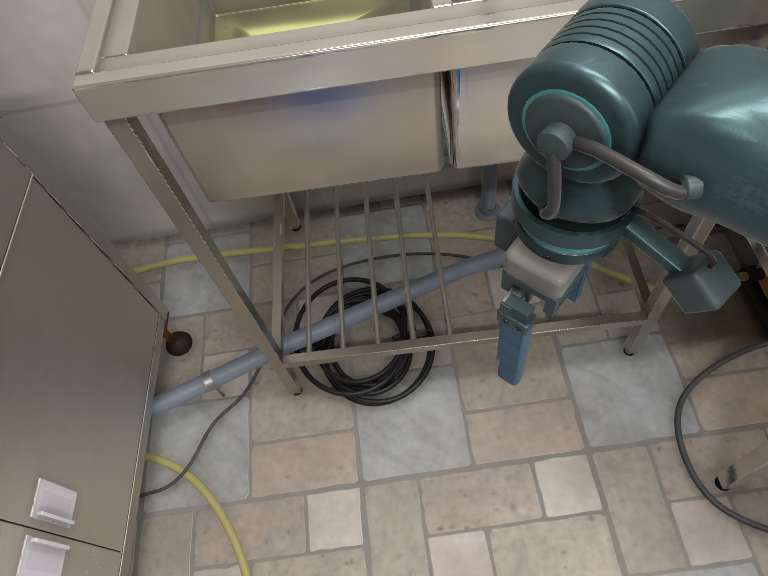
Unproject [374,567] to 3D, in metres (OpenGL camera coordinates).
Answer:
(-0.018, -0.516, -1.098)

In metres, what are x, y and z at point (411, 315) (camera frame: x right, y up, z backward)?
(0.054, -0.054, -1.164)

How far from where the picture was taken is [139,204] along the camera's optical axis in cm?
144.9

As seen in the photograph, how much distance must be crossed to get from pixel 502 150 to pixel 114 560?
0.899m

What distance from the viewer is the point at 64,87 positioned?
114.7 centimetres

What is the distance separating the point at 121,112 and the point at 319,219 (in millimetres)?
949

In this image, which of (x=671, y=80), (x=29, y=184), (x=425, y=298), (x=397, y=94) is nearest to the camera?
(x=671, y=80)

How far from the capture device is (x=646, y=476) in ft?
3.694

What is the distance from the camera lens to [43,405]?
85.5 cm

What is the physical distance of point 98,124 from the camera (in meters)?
1.231

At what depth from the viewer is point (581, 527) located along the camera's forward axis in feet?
3.588

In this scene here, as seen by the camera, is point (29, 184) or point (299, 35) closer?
point (299, 35)

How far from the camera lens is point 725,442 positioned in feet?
3.745

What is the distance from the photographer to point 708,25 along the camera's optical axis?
21.92 inches

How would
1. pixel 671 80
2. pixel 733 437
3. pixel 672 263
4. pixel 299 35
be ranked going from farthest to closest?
pixel 733 437
pixel 299 35
pixel 672 263
pixel 671 80

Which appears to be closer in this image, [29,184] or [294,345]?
[29,184]

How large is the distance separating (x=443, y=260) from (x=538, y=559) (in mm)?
672

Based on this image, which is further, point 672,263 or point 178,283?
point 178,283

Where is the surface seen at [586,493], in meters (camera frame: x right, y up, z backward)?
(0.382, -0.388, -1.123)

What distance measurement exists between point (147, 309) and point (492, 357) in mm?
726

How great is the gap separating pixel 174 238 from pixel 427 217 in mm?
661

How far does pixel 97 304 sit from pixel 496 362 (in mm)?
788

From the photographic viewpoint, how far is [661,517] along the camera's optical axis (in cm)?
108.7
